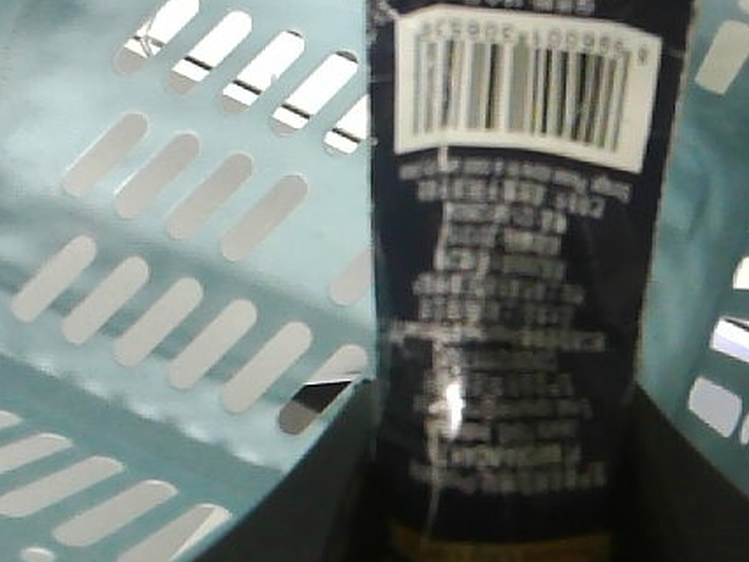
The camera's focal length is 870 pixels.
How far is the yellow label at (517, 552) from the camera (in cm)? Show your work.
Actual size ≈ 2.3 cm
Edges: (395, 547), (609, 557)
Apparent size = √((609 - 395)² + (557 - 547)²) = 214 px
Depth = focal length · actual size / apparent size = 870 · 2.3 / 214 = 9.4 cm
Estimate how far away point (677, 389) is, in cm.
22.5
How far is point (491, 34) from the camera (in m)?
0.09
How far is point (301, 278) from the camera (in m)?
0.26
